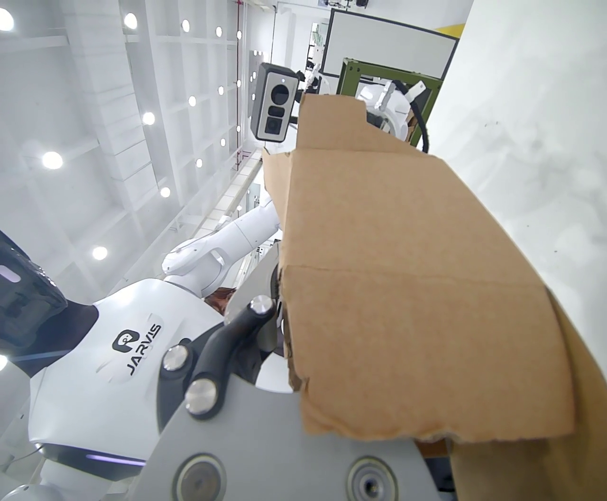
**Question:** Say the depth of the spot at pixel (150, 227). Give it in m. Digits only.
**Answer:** 5.0

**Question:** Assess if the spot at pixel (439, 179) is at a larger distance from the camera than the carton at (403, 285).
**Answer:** Yes.

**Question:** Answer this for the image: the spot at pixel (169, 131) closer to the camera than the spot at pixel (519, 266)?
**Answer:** No.

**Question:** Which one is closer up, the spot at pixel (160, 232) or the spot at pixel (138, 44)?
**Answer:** spot at pixel (138, 44)

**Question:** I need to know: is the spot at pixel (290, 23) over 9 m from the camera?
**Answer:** No.

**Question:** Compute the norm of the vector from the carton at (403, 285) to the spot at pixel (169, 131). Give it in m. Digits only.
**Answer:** 6.1

